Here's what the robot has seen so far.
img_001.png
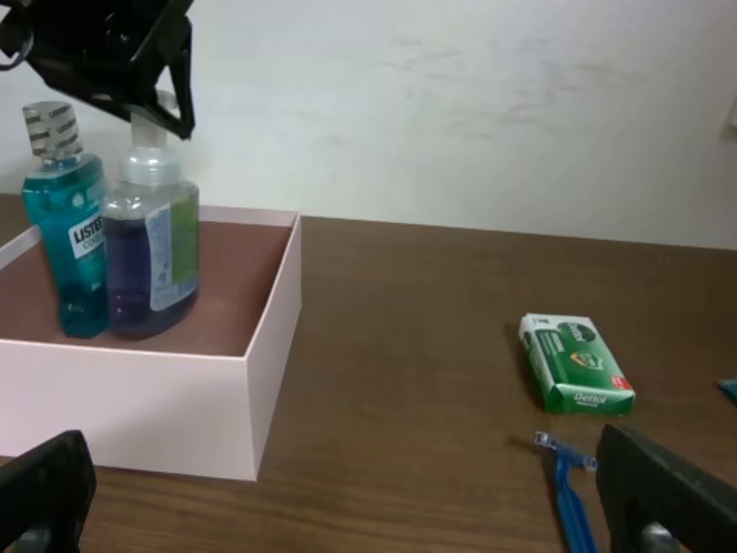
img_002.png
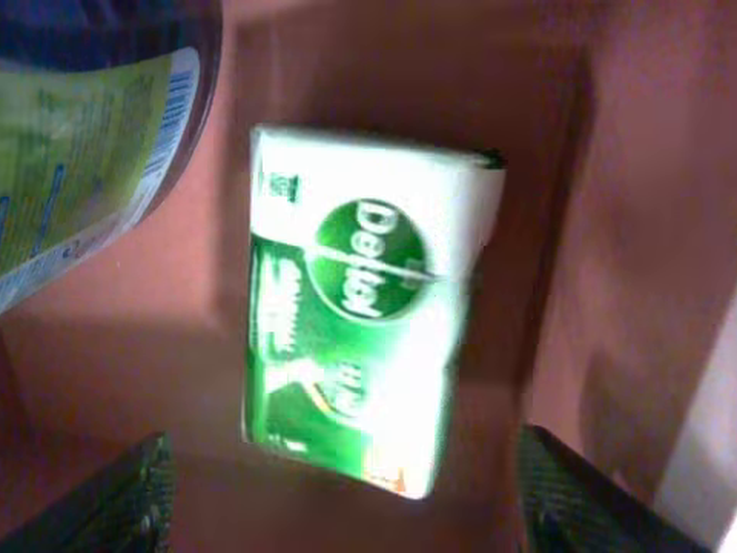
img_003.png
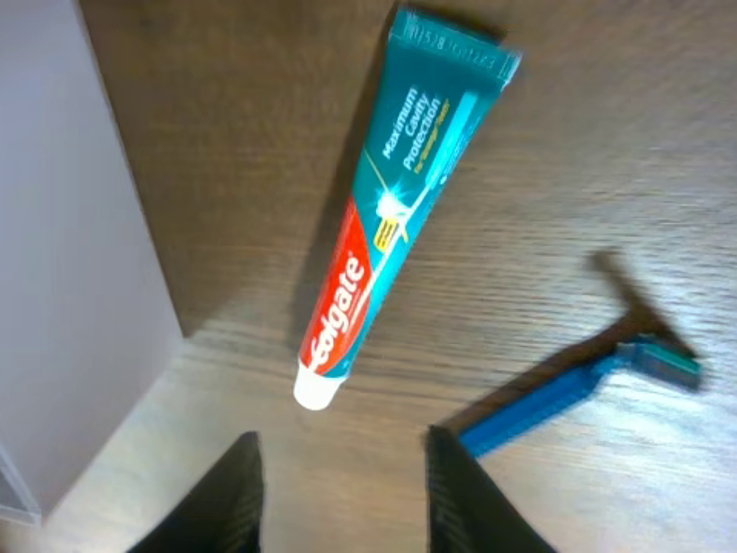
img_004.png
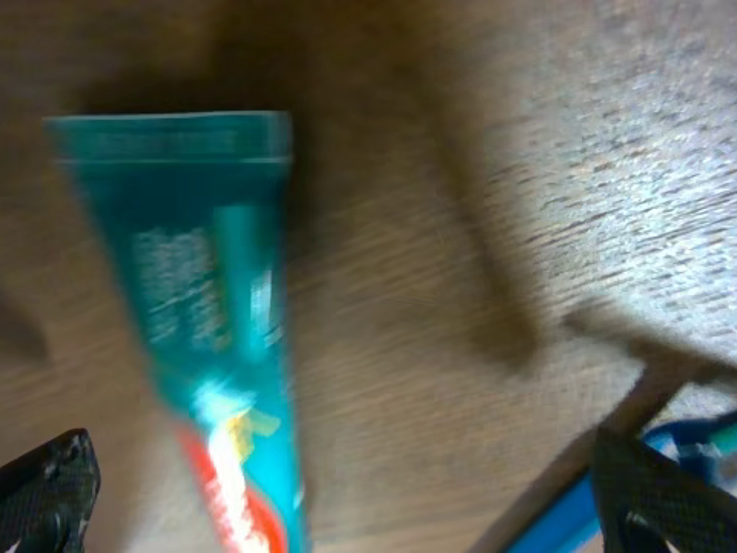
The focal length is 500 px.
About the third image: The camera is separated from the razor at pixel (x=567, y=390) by 18.7 cm.
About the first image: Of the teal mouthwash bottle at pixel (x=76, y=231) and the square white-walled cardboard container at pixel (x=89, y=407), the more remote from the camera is the teal mouthwash bottle.
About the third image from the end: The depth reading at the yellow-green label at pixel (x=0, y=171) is 7.0 cm.
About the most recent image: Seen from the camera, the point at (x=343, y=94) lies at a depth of 7.2 cm.
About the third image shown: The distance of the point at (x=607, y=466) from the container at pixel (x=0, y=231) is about 23.6 cm.
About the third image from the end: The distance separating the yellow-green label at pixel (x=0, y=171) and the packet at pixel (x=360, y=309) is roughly 7.8 cm.
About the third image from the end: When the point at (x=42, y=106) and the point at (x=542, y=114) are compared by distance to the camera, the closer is the point at (x=42, y=106).
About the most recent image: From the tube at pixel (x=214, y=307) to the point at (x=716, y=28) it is 8.2 cm.
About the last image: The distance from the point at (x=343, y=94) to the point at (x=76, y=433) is 7.7 cm.
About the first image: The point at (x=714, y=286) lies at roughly 53.9 cm from the camera.
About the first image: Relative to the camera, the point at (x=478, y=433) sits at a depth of 33.4 cm.
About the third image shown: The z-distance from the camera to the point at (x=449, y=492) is 7.1 cm.
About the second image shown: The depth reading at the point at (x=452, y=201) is 10.8 cm.
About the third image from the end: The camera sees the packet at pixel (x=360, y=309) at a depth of 12.2 cm.
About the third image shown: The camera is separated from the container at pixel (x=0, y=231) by 12.9 cm.
